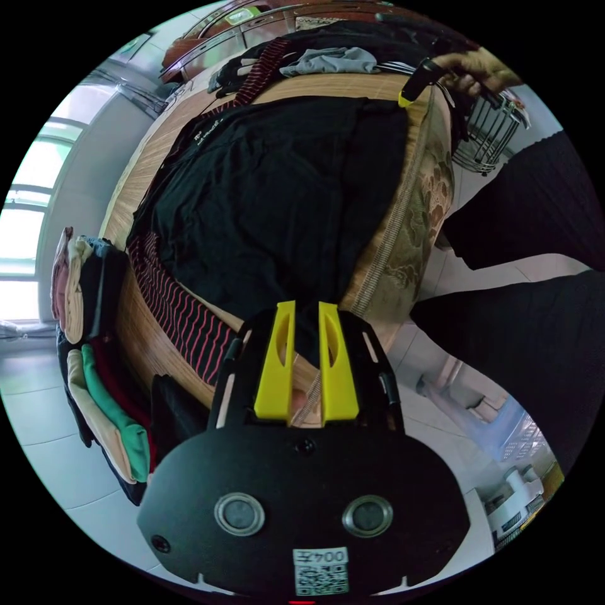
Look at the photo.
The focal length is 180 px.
Please report the distance between the lens and the spot at pixel [216, 275].
[A] 12.7 inches
[B] 18.6 inches
-> A
Please report the distance between the lens and the spot at pixel [202, 186].
[A] 13.8 inches
[B] 9.1 inches
[C] 20.8 inches
-> A
Please report the distance between the lens and the spot at pixel [224, 249].
[A] 12.5 inches
[B] 6.5 inches
-> A
